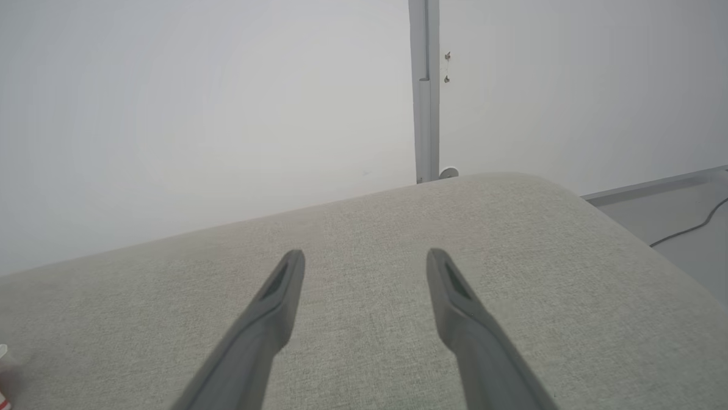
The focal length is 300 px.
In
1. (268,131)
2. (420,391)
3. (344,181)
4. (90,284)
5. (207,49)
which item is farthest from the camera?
(344,181)

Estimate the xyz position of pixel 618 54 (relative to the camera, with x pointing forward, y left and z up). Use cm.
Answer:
(58.6, -50.6, 29.9)

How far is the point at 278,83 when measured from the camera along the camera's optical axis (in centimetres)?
46.1

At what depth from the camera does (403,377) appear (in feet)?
0.659

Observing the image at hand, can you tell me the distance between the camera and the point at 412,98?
19.66 inches

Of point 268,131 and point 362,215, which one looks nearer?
point 362,215

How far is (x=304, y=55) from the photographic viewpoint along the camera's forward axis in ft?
1.471

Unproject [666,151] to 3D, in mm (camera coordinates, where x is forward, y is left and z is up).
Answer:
(745, -767, 136)

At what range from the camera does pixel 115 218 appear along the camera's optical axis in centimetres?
51.5

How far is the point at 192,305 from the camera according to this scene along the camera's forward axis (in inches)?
10.75

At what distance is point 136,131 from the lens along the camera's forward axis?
0.451 m

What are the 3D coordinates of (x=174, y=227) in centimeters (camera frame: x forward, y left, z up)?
(54.6, 34.9, -4.2)

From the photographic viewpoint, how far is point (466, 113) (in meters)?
0.597

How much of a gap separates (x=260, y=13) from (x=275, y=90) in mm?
104

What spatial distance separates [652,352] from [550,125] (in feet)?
1.831

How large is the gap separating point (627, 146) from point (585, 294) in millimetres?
683

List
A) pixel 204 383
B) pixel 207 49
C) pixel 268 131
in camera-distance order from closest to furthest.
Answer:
pixel 204 383, pixel 207 49, pixel 268 131

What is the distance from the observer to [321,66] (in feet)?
1.512

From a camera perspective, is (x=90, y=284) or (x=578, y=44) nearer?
(x=90, y=284)

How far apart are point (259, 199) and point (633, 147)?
870 millimetres

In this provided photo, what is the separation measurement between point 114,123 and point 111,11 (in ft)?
0.504

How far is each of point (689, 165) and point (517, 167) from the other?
545 millimetres

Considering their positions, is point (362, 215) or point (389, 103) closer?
point (362, 215)
